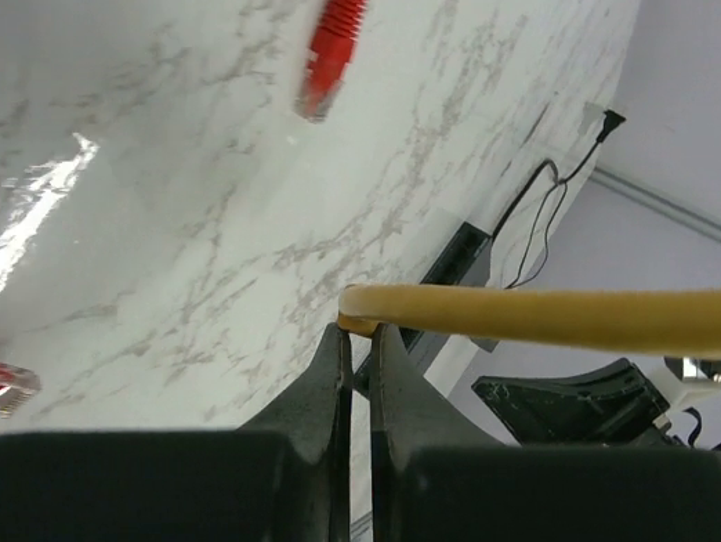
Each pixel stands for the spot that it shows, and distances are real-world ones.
Query: Distance of pixel (488, 156) relative to pixel (377, 223)?
Result: From pixel (377, 223) to pixel (488, 156) it is 5.7 inches.
Query: Given 86 inches, is pixel (634, 188) nearer the camera than that? Write 1 for yes and 0 for no.
Result: 1
Query: What's the camera's distance to pixel (377, 223)?
Result: Along the camera's viewing axis, pixel (377, 223) is 11.6 inches out.
Query: How far into the scene is pixel (488, 156), counting from the camera?
Result: Pixel (488, 156) appears at a camera distance of 15.6 inches.
